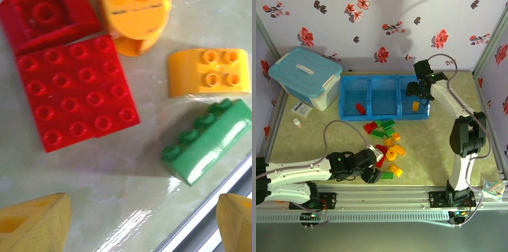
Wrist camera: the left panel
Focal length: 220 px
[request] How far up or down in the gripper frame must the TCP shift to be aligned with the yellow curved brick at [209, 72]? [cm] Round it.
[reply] up by 3 centimetres
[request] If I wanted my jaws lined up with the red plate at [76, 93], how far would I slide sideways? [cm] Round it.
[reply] left by 4 centimetres
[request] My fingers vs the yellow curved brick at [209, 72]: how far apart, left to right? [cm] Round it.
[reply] right by 5 centimetres
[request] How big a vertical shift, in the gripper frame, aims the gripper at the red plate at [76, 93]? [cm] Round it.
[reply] up by 2 centimetres
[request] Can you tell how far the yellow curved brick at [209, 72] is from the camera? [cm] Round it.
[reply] 15 centimetres
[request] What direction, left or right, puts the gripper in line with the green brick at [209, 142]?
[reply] right
